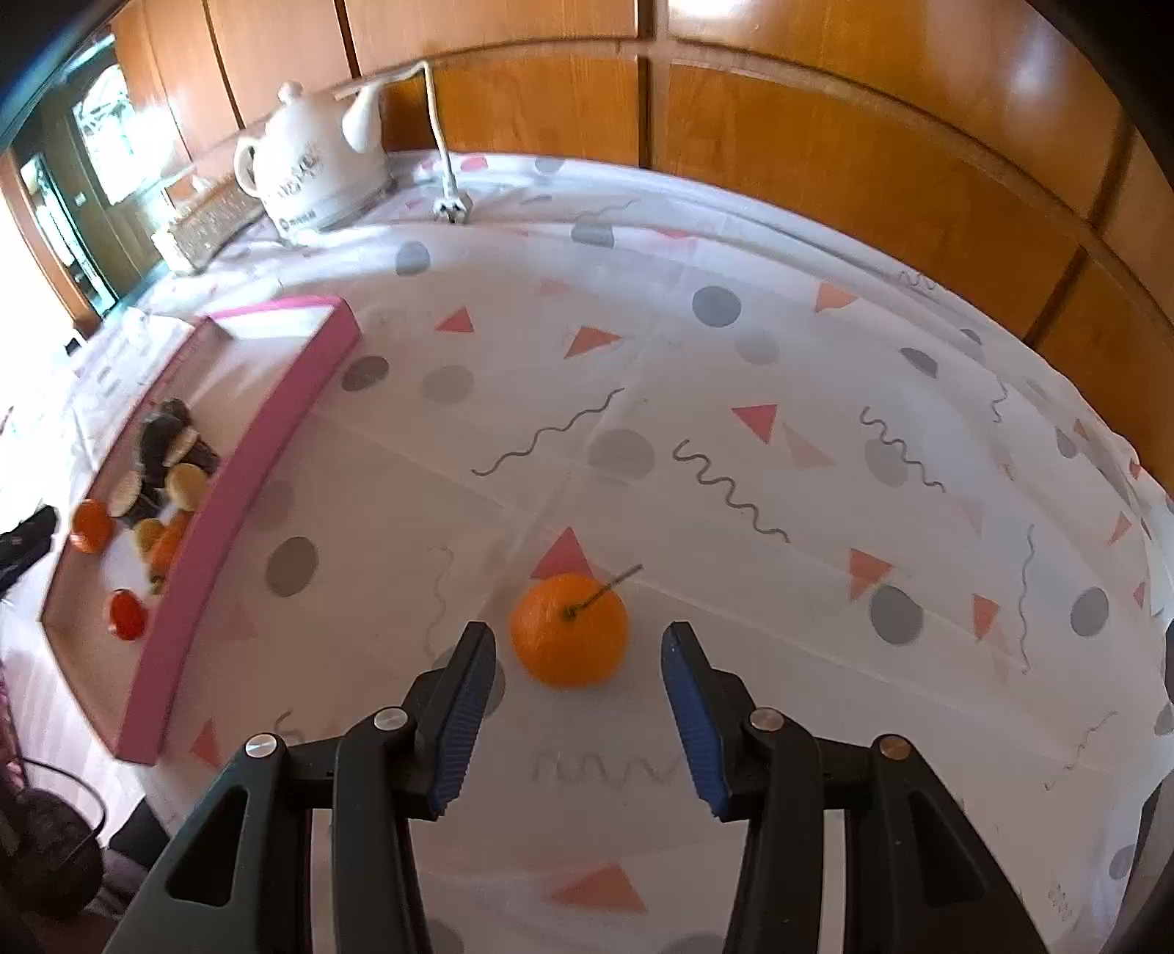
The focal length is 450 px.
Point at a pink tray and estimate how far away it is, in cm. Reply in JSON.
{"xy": [243, 470], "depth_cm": 18.4}
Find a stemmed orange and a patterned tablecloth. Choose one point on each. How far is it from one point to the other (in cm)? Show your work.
Stemmed orange: at (569, 630), depth: about 13.5 cm
Patterned tablecloth: at (734, 353), depth: about 23.4 cm
Offset across the image: about 15.6 cm
Depth offset = 23.4 - 13.5 = 9.9 cm
Total distance = sqrt(offset across the image^2 + depth offset^2) = sqrt(15.6^2 + 9.9^2) = 18.5 cm
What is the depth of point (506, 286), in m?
0.266
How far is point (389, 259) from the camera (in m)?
0.282
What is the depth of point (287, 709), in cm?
14.8
